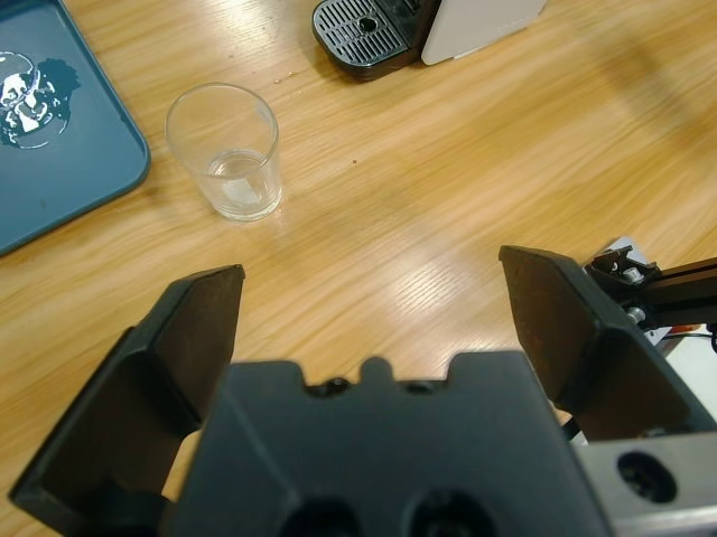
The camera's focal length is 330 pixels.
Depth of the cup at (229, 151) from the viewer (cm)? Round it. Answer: ~31 centimeters
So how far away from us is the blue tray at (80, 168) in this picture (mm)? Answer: ~277 millimeters
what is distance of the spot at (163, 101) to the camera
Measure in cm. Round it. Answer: ~30 centimeters
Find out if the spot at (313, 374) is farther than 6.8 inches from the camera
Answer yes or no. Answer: yes
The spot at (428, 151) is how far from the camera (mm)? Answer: ~344 millimeters
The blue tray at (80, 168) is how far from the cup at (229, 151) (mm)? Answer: ~122 millimeters
